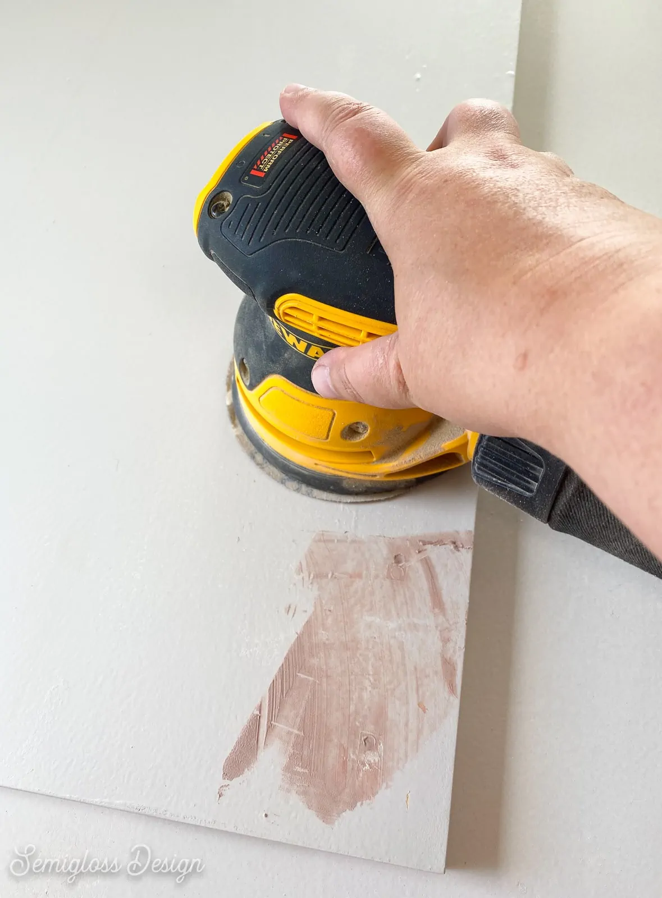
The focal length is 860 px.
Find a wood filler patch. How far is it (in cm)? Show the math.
Location: (365, 667)
Edge pixels: (300, 797), (432, 535)
Size in pixels = √((432 − 300)² + (797 − 535)²) = 293 px
Physical size ≈ 14.5 cm
Distance = focal length × physical size / size in pixels = 860 × 14.5 / 293 = 42.6 cm
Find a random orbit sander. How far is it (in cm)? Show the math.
Location: (310, 317)
Edge pixels: (251, 134), (366, 498)
Size in pixels = √((366 − 251)² + (498 − 134)²) = 382 px
Physical size ≈ 16.2 cm
Distance = focal length × physical size / size in pixels = 860 × 16.2 / 382 = 36.5 cm
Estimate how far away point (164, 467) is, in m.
0.47
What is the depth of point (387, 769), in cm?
40.5
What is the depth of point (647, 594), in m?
0.44
